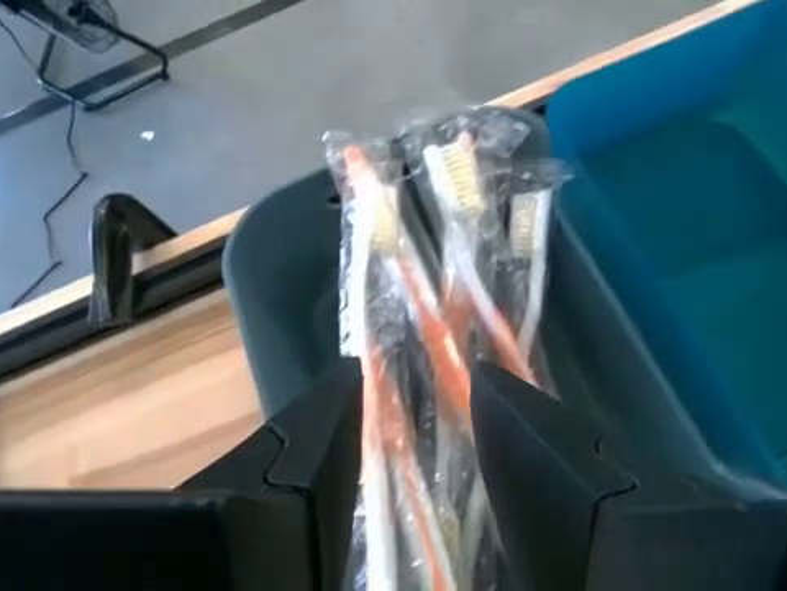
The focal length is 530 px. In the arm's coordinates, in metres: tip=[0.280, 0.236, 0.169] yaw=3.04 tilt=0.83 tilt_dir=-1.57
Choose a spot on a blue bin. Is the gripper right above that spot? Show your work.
Blue bin: at (720, 137)
Where the gripper would land: (428, 477)
Offset right in the image ≈ 0.164 m
Offset up in the image ≈ 0.172 m
Image right, in the arm's axes = (cos(yaw), sin(yaw)) = (cos(3.04), sin(3.04)) = (-0.995, 0.101)
Image up, in the arm's axes = (-sin(yaw), cos(yaw)) = (-0.101, -0.995)
Move = offset right × image right + offset up × image up = 0.164 × (-0.995, 0.101) + 0.172 × (-0.101, -0.995) = (-0.181, -0.155) m
Target = tip + move = (0.280, 0.236) + (-0.181, -0.155) = (0.099, 0.081) m
Distance to move = √((-0.181)² + (-0.155)²) = 0.238 m
Lined up (within 0.02 m)? 0.238 ≥ 0.02, so no
